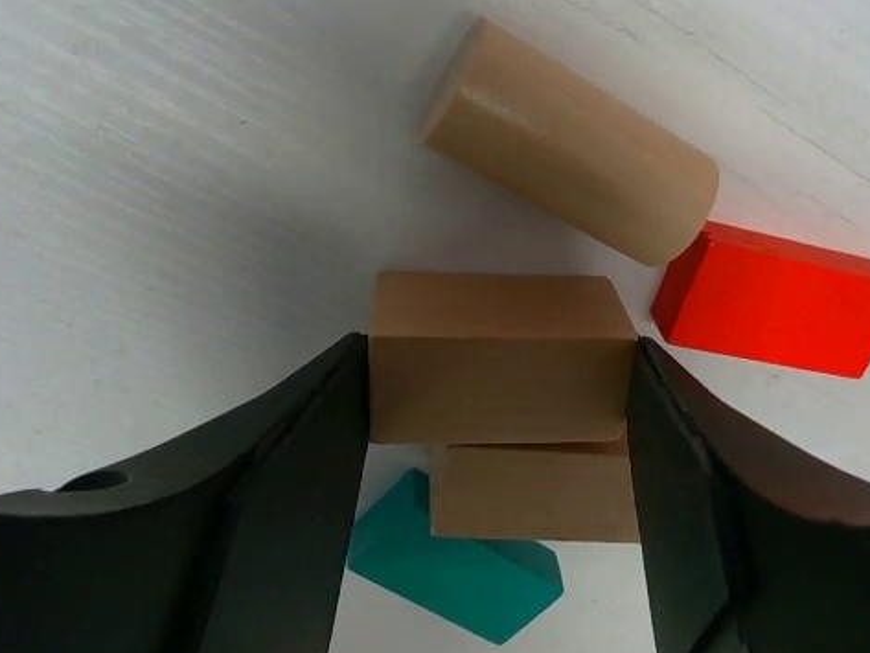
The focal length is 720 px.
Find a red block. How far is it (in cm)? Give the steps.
Location: (780, 302)
Edge pixels: (765, 363), (794, 242)
Size in the image = sqrt((794 - 765)^2 + (363 - 242)^2) = 124 px
Actual size ≈ 2.7 cm
Depth = focal length * actual size / size in the image = 720 * 2.7 / 124 = 15.7 cm
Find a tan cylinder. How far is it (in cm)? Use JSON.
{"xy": [569, 142], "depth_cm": 11.8}
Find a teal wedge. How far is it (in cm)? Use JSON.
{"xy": [455, 561], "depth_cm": 17.1}
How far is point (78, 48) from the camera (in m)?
0.121
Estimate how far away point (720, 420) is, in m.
0.099
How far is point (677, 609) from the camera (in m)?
0.099
